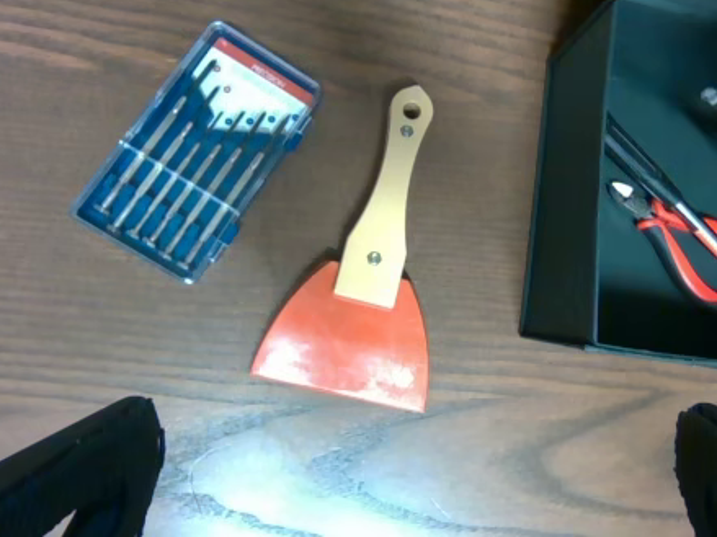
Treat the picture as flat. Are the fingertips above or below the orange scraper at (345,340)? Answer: below
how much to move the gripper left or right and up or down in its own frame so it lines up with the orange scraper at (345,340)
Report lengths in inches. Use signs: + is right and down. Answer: -1.6, 4.0
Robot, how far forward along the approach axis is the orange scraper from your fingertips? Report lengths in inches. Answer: 6.4
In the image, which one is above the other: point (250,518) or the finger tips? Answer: the finger tips
